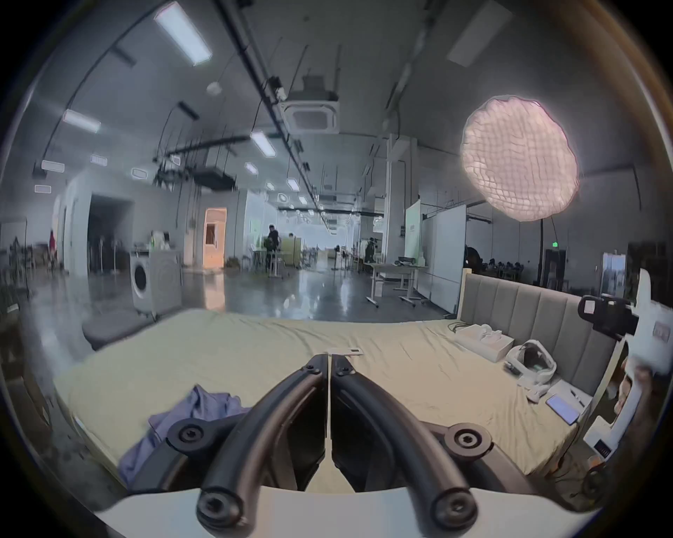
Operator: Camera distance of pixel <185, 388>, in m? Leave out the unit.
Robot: 0.40
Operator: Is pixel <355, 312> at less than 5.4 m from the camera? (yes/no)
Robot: yes
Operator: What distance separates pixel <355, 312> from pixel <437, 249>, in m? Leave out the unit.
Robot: 2.12
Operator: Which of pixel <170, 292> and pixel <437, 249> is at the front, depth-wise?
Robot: pixel <170, 292>
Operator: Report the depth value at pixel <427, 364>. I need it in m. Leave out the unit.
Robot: 0.70
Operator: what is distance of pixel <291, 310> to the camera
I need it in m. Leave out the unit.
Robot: 2.75
